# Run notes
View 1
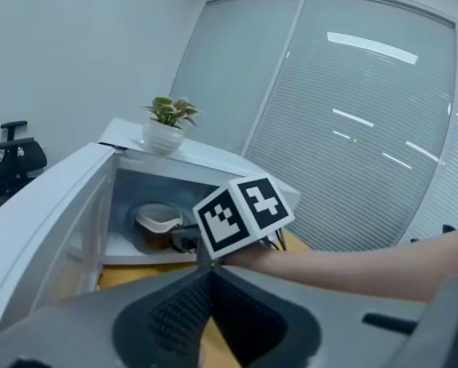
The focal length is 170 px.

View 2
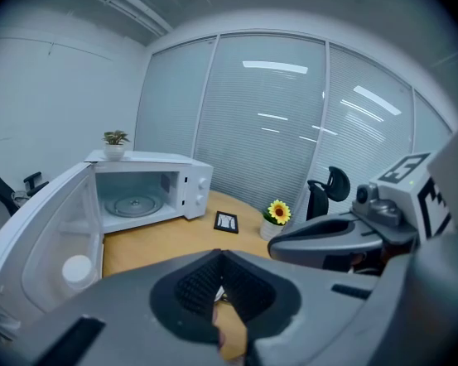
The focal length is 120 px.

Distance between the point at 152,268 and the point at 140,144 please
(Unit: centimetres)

200.1 cm

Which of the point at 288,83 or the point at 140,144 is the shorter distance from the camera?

The point at 288,83

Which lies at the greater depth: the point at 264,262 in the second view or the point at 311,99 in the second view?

The point at 311,99 in the second view

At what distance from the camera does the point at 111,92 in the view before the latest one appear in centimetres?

131.9 cm

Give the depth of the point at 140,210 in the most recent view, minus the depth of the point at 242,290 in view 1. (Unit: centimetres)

35.8 cm

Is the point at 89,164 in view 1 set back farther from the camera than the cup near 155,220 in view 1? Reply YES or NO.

NO

